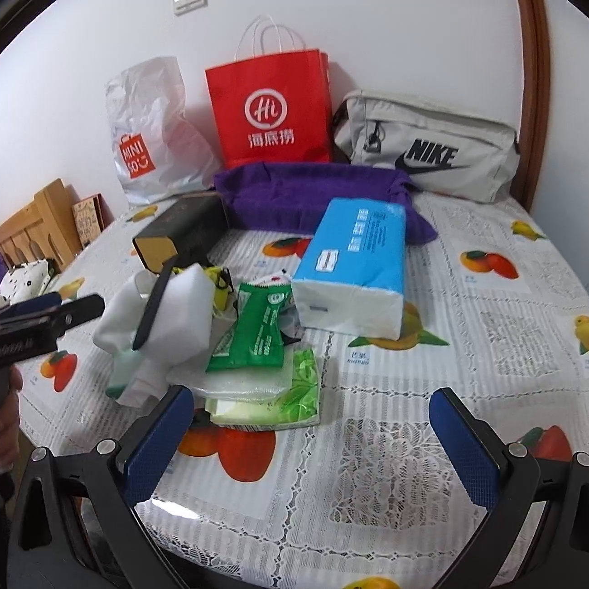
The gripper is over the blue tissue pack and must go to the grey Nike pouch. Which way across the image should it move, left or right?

right

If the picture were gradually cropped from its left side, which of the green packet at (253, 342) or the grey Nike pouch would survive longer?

the grey Nike pouch

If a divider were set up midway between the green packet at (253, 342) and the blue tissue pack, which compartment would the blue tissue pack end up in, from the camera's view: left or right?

right

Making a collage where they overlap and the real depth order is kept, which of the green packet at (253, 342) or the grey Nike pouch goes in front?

the green packet

